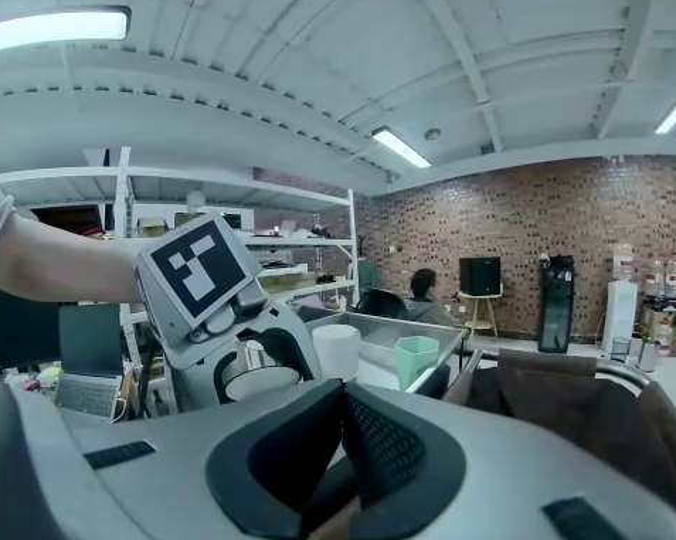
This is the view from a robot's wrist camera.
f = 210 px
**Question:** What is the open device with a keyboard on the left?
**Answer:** A laptop

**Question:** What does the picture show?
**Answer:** A gripper's view of a room with an arm beside a device bearing a black and white marker, a table with containers, shelves and a seated person.

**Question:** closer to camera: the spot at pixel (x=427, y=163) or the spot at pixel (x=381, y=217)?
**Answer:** The spot at pixel (x=427, y=163) sits closer.

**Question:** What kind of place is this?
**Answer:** It is an indoor workspace with white metal shelves and a brick-patterned wall.

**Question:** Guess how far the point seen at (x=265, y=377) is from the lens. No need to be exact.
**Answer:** Roughly 0.2 m from the viewpoint.

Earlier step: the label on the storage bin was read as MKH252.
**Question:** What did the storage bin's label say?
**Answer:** MKH252

